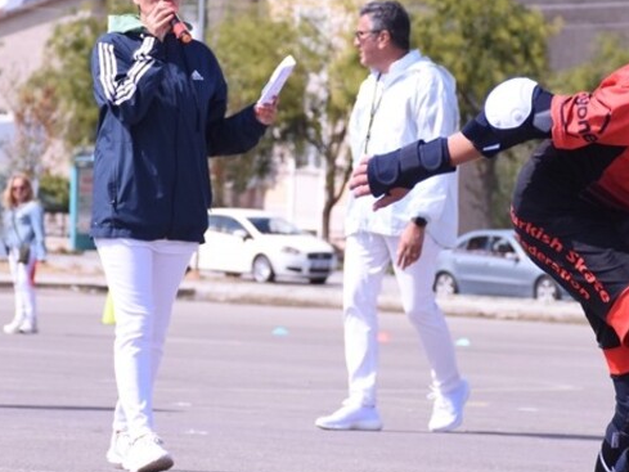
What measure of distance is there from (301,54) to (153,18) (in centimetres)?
5148

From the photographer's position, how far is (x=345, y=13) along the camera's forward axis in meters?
61.1

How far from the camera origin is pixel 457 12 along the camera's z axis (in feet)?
188

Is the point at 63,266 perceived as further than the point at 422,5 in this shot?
No

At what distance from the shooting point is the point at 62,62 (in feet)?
224

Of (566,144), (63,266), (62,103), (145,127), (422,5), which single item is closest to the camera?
(566,144)

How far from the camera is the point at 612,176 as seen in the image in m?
5.49

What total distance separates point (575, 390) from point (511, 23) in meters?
42.8

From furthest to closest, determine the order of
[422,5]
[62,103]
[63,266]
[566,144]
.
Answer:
[62,103]
[422,5]
[63,266]
[566,144]

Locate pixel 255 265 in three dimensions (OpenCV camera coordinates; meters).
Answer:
(-1.28, 0.64, 44.26)

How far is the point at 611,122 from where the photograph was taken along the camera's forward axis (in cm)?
525

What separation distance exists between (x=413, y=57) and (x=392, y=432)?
2.06m

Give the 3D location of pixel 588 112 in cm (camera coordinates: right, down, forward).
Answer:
(70, -32, 526)

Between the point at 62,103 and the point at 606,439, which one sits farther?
the point at 62,103

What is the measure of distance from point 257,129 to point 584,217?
3250 millimetres

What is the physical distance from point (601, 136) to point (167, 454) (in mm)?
3693

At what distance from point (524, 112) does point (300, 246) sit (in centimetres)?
3849

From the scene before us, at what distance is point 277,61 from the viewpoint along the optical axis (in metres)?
57.3

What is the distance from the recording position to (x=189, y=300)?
3345 centimetres

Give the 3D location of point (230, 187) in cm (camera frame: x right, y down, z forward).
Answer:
(-264, -154, 6459)

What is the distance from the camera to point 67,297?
32660mm

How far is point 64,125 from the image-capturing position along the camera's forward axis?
67.8 m
